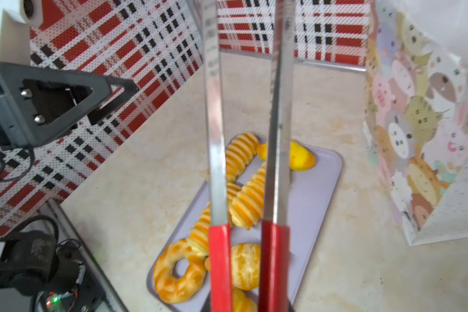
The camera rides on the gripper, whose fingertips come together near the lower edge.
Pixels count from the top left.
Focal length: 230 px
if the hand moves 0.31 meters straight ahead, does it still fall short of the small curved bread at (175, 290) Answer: nope
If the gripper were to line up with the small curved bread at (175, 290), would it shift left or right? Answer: Left, I think.
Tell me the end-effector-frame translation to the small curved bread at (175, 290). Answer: It's 0.117 meters left, 0.265 meters down and 0.208 meters forward in the gripper's frame.
